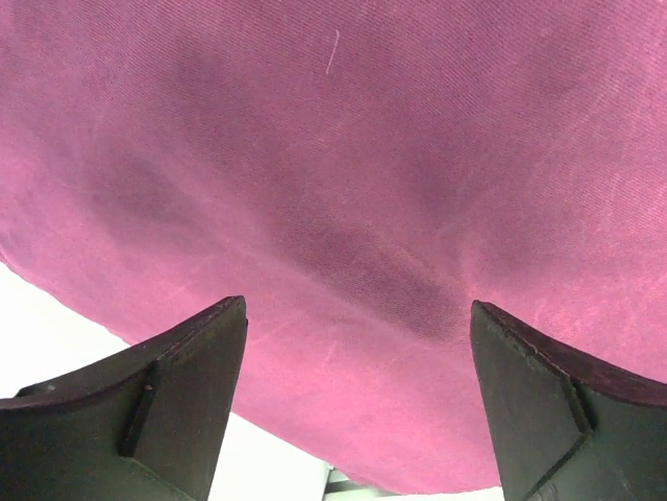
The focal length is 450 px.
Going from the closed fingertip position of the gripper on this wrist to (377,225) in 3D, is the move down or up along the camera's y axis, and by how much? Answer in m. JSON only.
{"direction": "up", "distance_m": 0.027}

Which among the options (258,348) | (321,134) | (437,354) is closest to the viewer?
(321,134)

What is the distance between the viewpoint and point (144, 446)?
0.08m

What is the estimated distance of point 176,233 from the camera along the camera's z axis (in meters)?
0.18

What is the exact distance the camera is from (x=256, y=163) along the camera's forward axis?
144mm

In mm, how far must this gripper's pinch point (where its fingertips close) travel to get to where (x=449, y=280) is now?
35

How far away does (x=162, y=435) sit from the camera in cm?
8.9

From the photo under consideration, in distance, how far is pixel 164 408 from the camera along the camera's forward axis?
90 mm

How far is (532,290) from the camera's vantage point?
151 mm

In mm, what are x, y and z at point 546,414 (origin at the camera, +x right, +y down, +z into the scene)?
(42, 32, 85)

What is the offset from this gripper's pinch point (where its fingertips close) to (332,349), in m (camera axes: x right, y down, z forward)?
(-0.008, 0.026, 0.054)

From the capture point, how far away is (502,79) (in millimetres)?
108

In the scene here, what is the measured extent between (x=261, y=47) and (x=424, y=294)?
99mm

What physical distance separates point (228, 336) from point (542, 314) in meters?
0.11

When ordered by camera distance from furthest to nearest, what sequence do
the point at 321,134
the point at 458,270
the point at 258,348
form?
the point at 258,348 > the point at 458,270 > the point at 321,134

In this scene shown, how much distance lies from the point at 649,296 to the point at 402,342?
9.2cm

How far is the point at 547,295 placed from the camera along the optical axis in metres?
0.15

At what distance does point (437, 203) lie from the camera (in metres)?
0.14

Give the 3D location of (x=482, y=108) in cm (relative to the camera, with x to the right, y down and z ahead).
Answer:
(3.8, -3.7, 11.4)

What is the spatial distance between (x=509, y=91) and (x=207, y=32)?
0.258 ft

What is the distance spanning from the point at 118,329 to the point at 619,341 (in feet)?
0.75

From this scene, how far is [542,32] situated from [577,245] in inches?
2.61

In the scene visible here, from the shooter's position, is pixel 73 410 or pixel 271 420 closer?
pixel 73 410

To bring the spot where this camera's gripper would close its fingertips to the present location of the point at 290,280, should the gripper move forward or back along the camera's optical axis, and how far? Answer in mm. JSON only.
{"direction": "forward", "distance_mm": 29}

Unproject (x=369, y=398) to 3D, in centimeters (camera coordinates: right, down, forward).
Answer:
(1.8, 7.4, 22.5)

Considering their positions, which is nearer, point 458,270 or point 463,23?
point 463,23
